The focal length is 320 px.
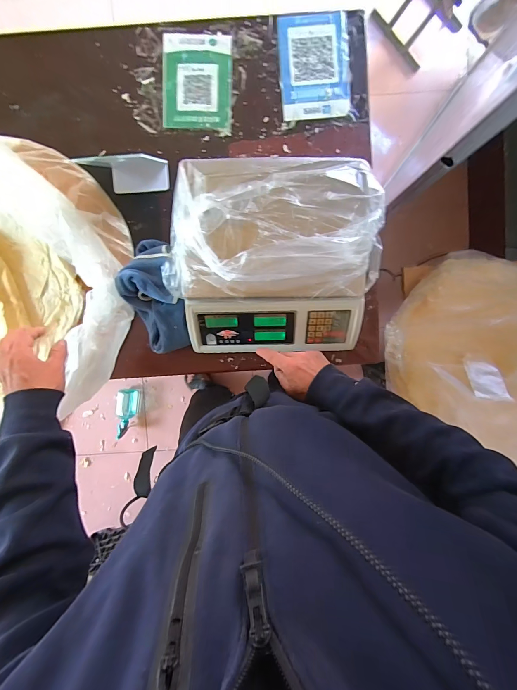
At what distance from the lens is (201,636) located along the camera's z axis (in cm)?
15.5

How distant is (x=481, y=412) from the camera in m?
0.72

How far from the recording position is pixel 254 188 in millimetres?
498

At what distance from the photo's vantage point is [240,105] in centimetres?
61.3

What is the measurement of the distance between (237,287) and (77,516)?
384 mm

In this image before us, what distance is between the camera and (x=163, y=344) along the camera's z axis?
59.9cm

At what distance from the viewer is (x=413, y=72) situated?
1.30m

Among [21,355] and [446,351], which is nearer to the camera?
[21,355]

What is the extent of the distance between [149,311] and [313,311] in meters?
0.31

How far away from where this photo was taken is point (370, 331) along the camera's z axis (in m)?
0.65

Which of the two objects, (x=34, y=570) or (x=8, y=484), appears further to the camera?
(x=8, y=484)

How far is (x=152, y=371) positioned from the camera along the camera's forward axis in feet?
2.20

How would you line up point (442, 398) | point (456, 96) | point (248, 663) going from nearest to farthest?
1. point (248, 663)
2. point (442, 398)
3. point (456, 96)

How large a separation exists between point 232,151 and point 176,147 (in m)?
0.11

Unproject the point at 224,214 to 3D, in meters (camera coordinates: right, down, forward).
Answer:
(-0.054, -0.208, 0.501)

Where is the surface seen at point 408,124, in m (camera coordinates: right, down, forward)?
(0.676, -0.992, 1.420)

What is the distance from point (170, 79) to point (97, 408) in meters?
1.28

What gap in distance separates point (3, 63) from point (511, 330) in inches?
47.25

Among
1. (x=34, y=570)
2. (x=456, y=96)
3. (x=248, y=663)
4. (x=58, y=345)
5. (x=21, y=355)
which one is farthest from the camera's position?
(x=456, y=96)

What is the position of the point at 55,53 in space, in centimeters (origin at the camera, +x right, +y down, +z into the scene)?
(-37.7, -54.1, 58.5)

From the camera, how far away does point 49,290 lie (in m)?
0.63

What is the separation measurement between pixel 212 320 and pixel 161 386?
37.86 inches

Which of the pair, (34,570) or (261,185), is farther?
(261,185)
